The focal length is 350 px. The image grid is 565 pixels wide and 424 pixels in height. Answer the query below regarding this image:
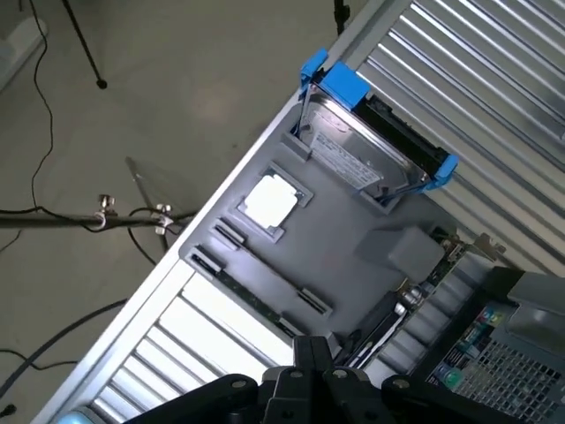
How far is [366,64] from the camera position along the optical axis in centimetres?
37.8

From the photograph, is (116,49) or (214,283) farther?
(116,49)

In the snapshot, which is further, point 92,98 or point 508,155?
point 92,98

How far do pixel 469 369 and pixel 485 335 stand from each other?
37 millimetres

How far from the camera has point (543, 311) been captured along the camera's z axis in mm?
294

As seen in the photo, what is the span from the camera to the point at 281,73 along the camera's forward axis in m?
1.253

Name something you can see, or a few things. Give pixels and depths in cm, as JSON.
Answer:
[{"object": "gray tray", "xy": [354, 238], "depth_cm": 36.1}, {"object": "ram", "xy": [247, 295], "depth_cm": 34.5}]

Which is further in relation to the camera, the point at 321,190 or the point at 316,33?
the point at 316,33

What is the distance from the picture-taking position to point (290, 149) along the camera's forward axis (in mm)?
364

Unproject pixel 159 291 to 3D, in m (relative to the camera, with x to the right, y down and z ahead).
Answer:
(-0.130, 0.080, 0.369)

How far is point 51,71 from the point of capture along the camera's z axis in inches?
49.37

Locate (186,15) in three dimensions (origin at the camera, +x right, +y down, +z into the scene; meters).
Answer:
(-0.349, -0.736, 1.264)

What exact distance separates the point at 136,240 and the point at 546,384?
119.9cm

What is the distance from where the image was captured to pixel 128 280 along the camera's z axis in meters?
1.212

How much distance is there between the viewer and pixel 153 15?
1.263 meters

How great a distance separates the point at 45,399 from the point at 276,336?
1277 millimetres

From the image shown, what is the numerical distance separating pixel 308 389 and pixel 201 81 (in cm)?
130.6

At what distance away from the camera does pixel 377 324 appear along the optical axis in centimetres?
28.6
